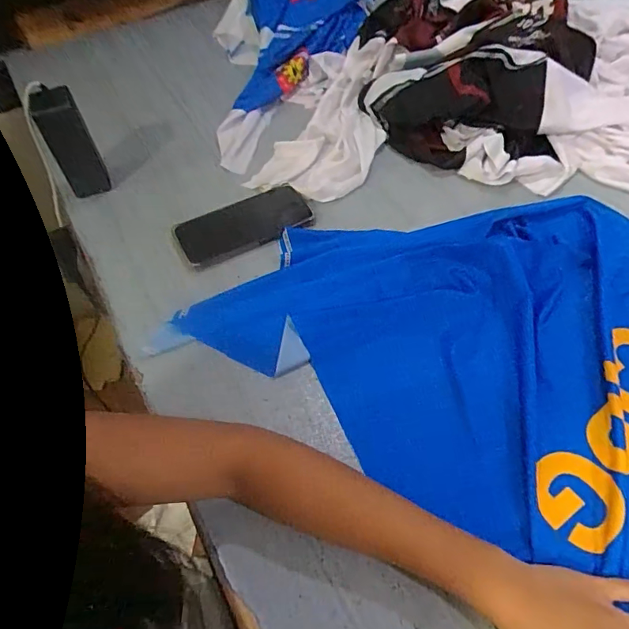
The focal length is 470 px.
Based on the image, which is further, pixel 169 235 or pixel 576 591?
pixel 169 235

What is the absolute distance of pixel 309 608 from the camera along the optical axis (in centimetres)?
36.3

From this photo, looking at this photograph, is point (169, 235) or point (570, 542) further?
point (169, 235)

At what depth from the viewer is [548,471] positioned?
0.413 m

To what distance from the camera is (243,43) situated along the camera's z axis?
93.5 centimetres

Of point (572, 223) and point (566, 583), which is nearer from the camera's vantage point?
point (566, 583)

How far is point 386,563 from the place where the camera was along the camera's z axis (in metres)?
0.369

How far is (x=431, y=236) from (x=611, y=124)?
316 millimetres

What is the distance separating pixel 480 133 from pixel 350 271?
305 mm

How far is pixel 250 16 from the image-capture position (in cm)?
93.2

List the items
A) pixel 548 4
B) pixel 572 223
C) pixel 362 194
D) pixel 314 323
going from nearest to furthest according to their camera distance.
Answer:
pixel 314 323 < pixel 572 223 < pixel 362 194 < pixel 548 4

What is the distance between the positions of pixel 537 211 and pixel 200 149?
50.5 cm

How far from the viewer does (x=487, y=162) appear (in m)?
0.626

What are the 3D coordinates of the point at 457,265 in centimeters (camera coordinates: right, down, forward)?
(16.5, -5.7, 54.1)

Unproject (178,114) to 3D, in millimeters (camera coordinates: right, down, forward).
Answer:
(-241, -352, 827)

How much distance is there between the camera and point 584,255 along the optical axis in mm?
541

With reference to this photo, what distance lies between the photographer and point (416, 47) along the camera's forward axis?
0.733 m

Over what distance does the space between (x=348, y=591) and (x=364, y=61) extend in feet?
2.448

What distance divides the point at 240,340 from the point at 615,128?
578 mm

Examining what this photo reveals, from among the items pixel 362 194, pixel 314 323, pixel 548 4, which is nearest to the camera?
pixel 314 323

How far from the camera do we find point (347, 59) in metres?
0.784

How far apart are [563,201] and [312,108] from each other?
0.418 metres

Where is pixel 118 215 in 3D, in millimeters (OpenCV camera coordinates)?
(-275, -139, 657)
